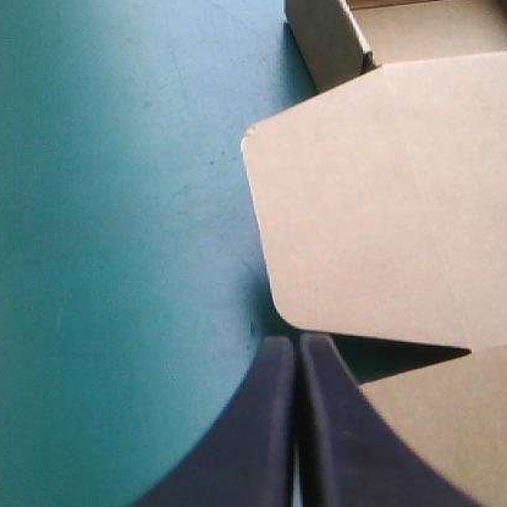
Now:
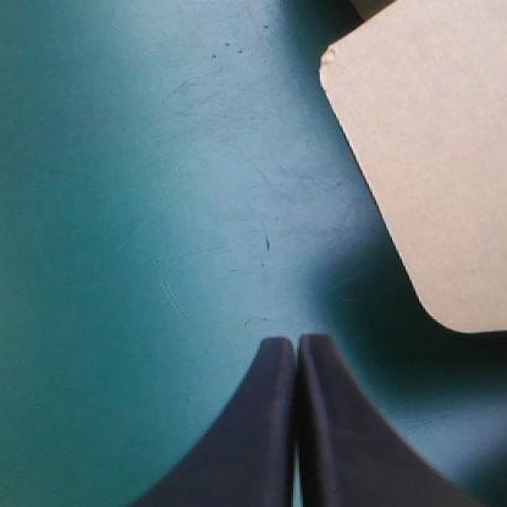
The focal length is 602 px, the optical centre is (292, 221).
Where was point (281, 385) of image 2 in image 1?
on the gripper
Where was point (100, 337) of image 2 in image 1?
[109, 411]
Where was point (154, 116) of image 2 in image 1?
[159, 215]
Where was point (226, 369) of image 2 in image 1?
hidden
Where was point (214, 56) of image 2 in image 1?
[212, 163]
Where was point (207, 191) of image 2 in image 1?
[202, 283]
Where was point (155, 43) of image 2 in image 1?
[162, 150]
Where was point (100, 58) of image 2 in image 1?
[115, 162]
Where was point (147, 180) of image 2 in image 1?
[152, 272]
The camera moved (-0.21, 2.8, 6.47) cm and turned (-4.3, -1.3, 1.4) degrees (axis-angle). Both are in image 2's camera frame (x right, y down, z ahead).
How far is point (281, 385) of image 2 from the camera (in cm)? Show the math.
Match in image 1: it moves with the camera, so can't triangulate
Depth ≈ 9.4 cm
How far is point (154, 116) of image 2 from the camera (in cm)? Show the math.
Match in image 1: (159, 215)
Lens distortion: small
Corrected for the turn = (159, 215) rotated by (4.3, 1.3, -1.4) degrees = (172, 173)
Disparity in y = 173 - 116 = 57 px
Pixels from centre = 173 - 221 = -48 px
Depth = (focal length · move down - pixels from centre · move ahead) / disparity = (602 · 2.8 - (-48) · 6.47) / 57 = (1685.6 - (-310.56)) / 57 = 1996.16 / 57 = 35.0 cm
